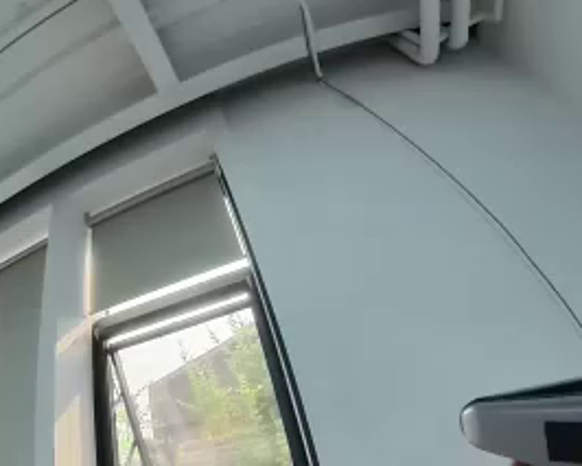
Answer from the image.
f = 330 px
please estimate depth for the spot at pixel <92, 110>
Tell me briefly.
The spot at pixel <92, 110> lies at roughly 1.42 meters from the camera.
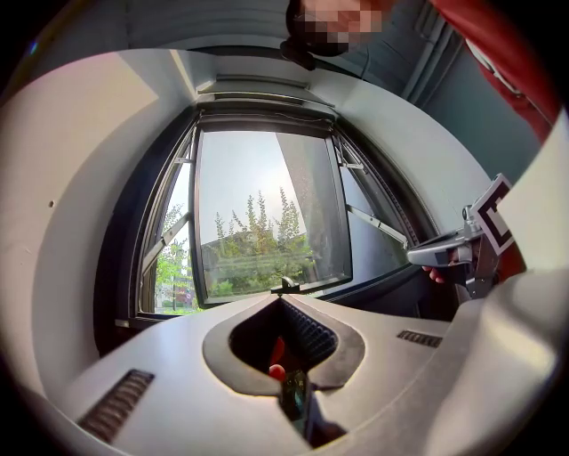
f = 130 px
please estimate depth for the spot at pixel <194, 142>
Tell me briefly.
The spot at pixel <194, 142> lies at roughly 0.44 meters from the camera.
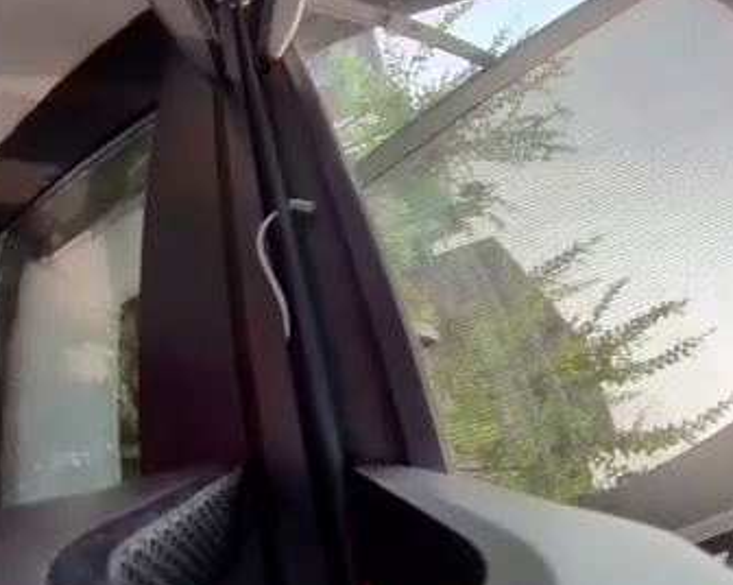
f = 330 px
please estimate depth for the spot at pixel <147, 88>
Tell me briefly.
The spot at pixel <147, 88> lies at roughly 0.35 meters from the camera.
